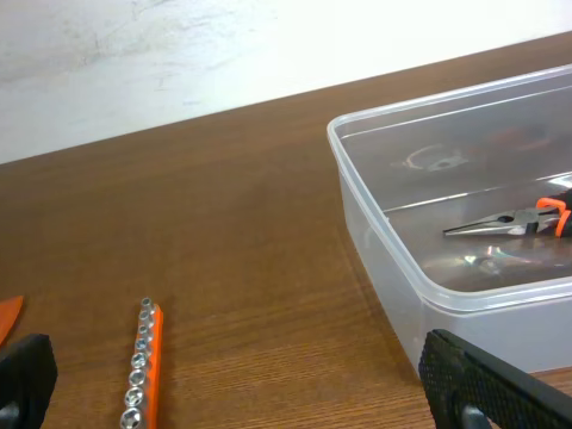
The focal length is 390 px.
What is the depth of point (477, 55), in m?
0.583
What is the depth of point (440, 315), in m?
0.172
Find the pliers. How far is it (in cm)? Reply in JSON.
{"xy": [555, 213], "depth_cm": 29.3}
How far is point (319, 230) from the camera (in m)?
0.357
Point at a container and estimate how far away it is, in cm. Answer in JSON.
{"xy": [452, 156], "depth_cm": 31.9}
